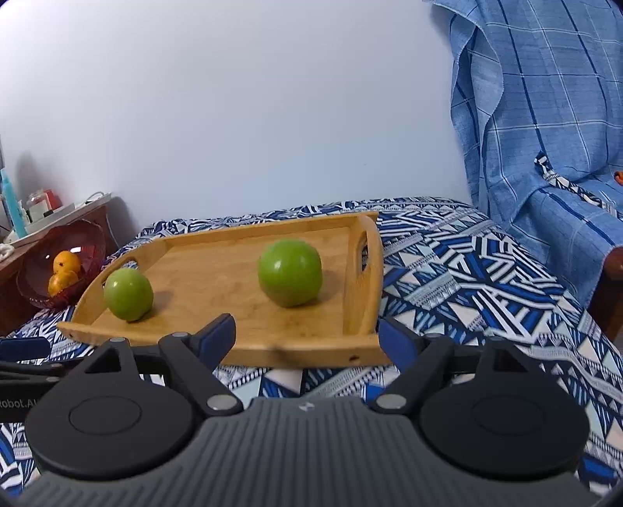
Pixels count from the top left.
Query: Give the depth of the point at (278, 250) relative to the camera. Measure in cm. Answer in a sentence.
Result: The point at (278, 250) appears at a camera distance of 24.4 cm.
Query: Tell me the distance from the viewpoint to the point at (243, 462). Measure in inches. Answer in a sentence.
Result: In this image, the depth of the point at (243, 462) is roughly 1.5 in.
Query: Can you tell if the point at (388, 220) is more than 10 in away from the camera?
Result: Yes
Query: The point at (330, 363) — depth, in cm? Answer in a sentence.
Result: In camera coordinates, the point at (330, 363) has a depth of 18.9 cm.
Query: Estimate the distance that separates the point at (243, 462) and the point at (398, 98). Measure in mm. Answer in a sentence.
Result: The estimated distance from the point at (398, 98) to the point at (243, 462) is 662 mm.
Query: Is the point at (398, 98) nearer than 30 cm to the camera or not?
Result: No
